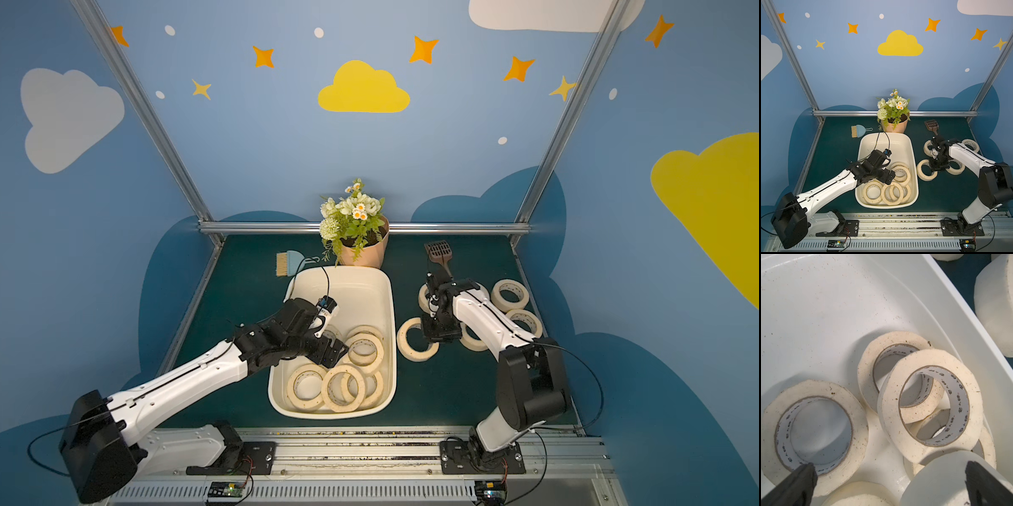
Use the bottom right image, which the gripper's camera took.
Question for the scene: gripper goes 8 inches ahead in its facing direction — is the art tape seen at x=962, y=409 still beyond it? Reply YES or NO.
NO
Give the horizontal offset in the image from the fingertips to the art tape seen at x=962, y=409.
right by 0.080 meters
